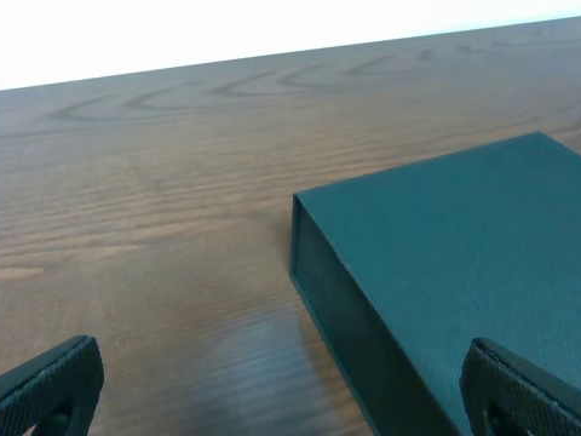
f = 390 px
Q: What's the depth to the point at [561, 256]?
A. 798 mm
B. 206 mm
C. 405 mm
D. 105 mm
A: B
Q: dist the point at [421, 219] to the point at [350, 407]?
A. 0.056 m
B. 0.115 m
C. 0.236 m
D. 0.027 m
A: B
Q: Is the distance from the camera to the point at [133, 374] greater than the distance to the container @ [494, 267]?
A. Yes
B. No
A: A
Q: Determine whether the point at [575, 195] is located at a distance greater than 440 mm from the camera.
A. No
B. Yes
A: A
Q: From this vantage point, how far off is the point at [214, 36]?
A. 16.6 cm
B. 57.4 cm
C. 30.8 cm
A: B
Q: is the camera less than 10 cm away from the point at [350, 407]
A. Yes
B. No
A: B
